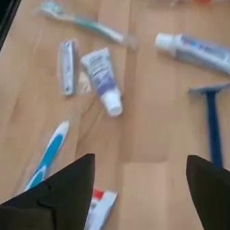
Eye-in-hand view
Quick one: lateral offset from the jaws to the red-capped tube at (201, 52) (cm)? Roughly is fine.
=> Right 7 cm
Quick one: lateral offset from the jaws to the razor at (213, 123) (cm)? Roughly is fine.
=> Right 7 cm
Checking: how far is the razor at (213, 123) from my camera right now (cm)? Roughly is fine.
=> Approx. 21 cm
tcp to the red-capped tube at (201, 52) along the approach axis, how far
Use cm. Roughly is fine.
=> Approx. 15 cm
